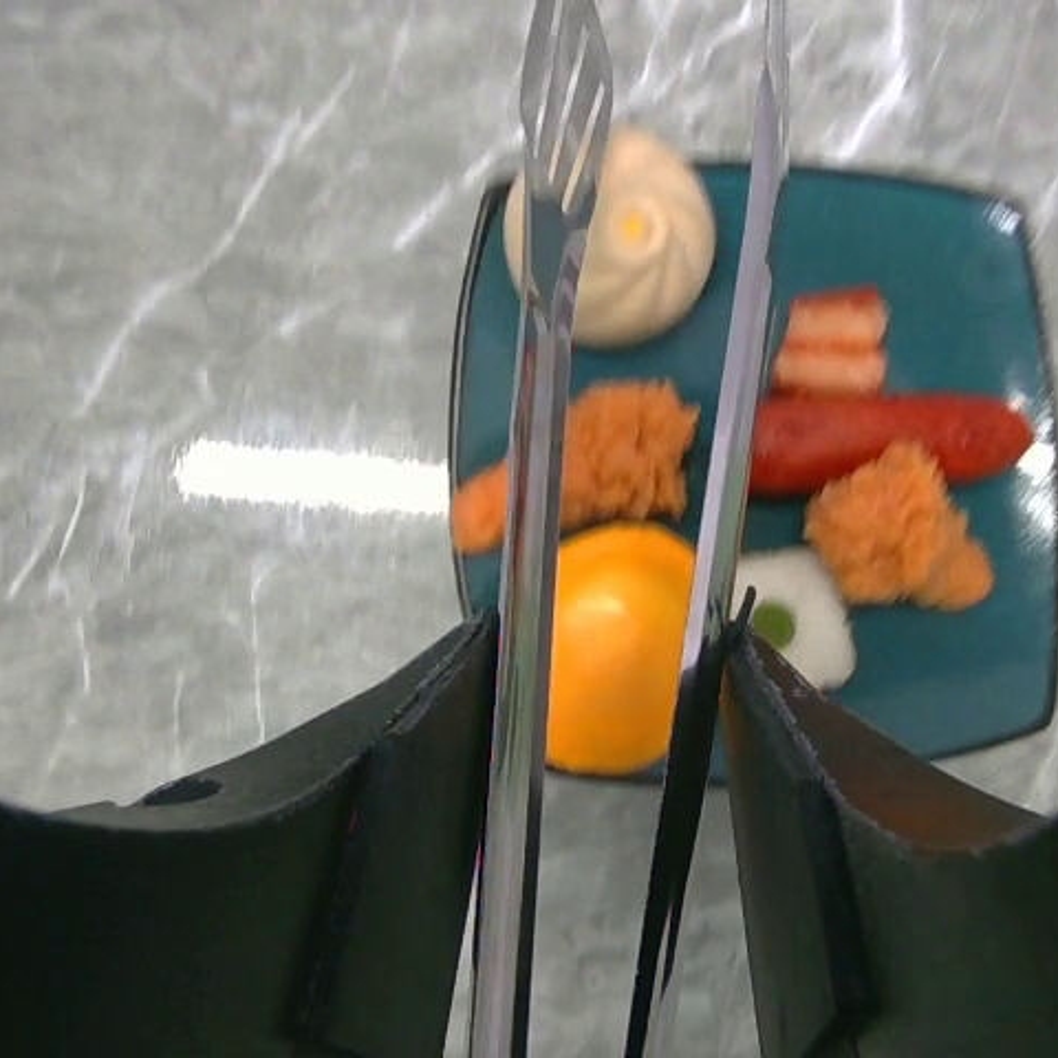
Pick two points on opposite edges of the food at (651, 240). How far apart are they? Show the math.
True size ≈ 5.2 cm
Edge pixels: (632, 342), (669, 148)
Apparent size = √((669 - 632)² + (342 - 148)²) = 197 px
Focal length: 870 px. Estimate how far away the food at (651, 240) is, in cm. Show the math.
Depth = focal length · true size / apparent size = 870 · 5.2 / 197 = 23.0 cm
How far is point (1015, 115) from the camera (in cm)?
29.9
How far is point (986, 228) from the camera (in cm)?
27.0
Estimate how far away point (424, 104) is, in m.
0.269
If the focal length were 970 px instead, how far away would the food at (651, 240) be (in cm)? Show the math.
Depth = focal length · true size / apparent size = 970 · 5.2 / 197 = 25.6 cm
